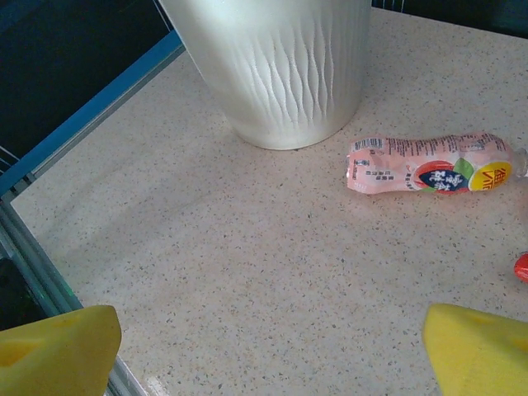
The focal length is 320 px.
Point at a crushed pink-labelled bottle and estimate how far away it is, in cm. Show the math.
Pixel: (451, 164)
Edge pixels: (436, 138), (438, 192)
Span in pixels = √((438 − 436)² + (192 − 138)²) = 54 px
Actual span ≈ 6.1 cm
Depth = focal length × actual span ÷ span in pixels = 320 × 6.1 ÷ 54 = 36.1 cm
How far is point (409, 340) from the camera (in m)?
0.322
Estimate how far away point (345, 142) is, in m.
0.462
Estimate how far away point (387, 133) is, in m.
0.453
